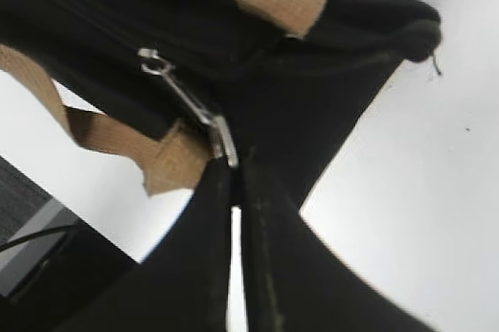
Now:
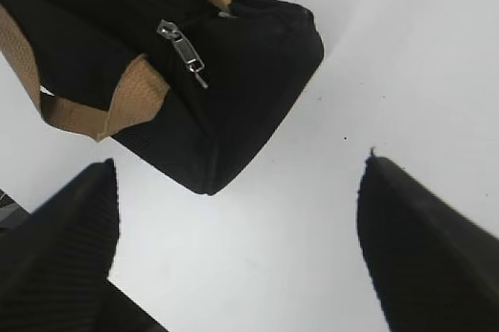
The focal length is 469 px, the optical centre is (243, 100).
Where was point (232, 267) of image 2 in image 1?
hidden
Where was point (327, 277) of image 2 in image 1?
[437, 296]
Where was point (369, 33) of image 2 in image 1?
out of view
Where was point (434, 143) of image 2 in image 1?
out of view
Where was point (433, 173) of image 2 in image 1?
out of view
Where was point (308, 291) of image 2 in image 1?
[414, 311]
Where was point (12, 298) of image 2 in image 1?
on the gripper
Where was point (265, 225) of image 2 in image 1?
[354, 236]
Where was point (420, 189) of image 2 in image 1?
on the gripper
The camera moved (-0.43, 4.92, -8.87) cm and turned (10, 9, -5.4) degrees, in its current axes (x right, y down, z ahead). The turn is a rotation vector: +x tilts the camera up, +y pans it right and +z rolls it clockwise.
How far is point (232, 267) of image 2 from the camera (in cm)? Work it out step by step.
Match in image 1: hidden, so can't triangulate
Estimated depth ≈ 40.7 cm
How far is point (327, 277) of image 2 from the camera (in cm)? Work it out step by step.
Match in image 1: (437, 296)
Lens distortion: small
Corrected for the turn = (437, 296) rotated by (-10, -9, 5.4) degrees = (346, 403)
Shift in y = 403 − 277 = 126 px
Pixels from centre = 403 − 100 = 303 px
Depth = (focal length × move down − pixels from centre × move ahead) ÷ shift = (469 × 4.92 − 303 × (-8.87)) ÷ 126 = (2307.48 − (-2687.61)) ÷ 126 = 4995.09 ÷ 126 = 39.6 cm
